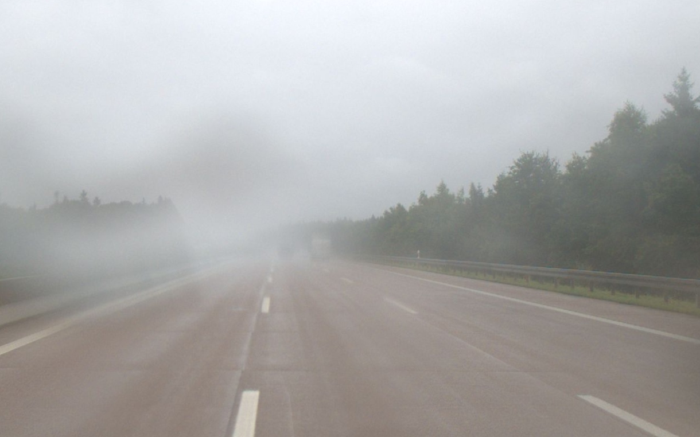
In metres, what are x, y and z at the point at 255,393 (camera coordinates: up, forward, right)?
(-1.71, 9.39, -0.97)

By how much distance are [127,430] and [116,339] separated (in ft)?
23.7

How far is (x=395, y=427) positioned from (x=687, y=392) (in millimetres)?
3992

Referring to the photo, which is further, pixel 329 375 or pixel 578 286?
pixel 578 286

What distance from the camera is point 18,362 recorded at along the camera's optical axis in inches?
468

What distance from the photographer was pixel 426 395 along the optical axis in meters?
9.37

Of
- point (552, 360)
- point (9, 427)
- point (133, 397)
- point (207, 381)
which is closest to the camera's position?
point (9, 427)

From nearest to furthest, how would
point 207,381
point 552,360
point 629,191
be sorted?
point 207,381 → point 552,360 → point 629,191

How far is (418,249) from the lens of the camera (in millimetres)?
69450

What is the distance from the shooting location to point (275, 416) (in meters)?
8.28

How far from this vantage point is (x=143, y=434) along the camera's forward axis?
737 cm

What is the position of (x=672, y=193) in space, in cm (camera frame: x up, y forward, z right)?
(145, 5770, 1970)

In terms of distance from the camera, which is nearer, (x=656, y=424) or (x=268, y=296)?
(x=656, y=424)

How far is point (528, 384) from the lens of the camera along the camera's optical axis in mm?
10211

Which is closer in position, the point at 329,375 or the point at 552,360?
the point at 329,375

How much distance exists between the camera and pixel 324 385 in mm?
10044

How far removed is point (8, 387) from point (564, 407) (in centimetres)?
568

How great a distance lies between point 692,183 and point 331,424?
53.4 metres

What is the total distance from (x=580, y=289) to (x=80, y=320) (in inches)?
721

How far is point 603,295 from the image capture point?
29.0 metres

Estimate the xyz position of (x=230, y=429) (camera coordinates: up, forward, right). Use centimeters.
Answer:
(-166, 755, -99)

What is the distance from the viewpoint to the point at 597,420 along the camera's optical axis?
27.2 ft

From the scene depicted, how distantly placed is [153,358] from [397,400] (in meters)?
4.22
